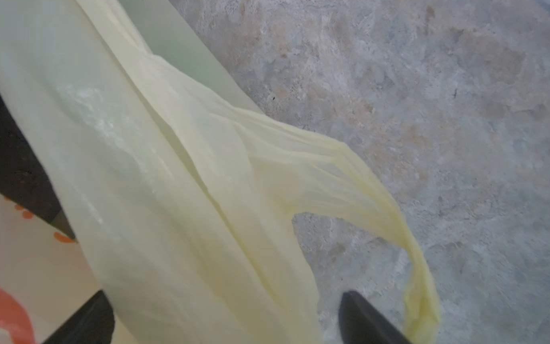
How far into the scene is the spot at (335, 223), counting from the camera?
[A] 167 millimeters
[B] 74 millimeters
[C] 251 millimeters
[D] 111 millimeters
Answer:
C
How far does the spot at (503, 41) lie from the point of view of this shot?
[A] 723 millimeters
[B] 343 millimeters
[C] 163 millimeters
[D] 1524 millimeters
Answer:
B
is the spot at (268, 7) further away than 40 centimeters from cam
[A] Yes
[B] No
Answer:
B
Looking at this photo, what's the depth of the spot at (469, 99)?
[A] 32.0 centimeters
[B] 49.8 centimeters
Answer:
A
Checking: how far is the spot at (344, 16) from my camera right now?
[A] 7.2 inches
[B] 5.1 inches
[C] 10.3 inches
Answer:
C
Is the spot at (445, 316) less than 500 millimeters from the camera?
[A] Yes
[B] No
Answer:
A
